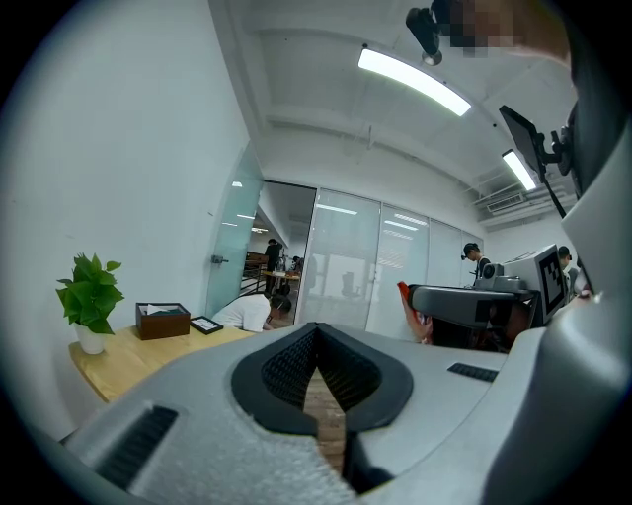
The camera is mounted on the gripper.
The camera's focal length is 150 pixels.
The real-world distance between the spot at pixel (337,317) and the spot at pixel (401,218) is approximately one hundred ninety-nine centimetres.
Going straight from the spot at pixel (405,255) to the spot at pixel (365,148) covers two hundred eleven centimetres.
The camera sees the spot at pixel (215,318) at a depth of one hundred fourteen centimetres.
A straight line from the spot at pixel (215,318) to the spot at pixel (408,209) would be three hundred eighteen centimetres long.
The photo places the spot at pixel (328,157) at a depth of two hundred thirty-one centimetres.
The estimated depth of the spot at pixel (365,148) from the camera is two hundred forty-one centimetres.
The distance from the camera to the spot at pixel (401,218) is two hundred thirty-nine centimetres.
